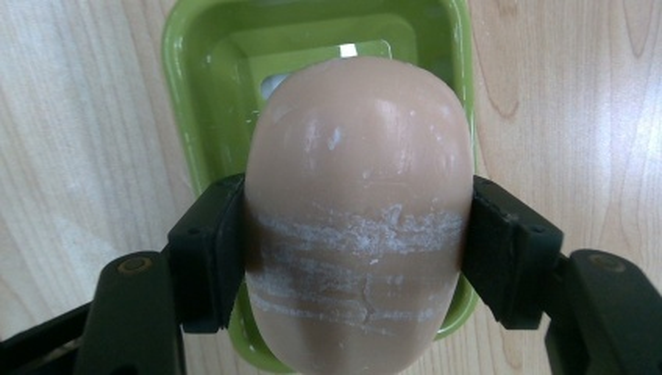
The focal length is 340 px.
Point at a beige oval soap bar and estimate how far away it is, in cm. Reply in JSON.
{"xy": [359, 172], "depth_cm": 6.4}
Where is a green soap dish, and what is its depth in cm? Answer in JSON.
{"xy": [238, 42], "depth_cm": 11.1}
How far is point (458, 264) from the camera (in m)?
0.078
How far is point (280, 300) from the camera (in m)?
0.076
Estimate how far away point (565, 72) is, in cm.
14.6
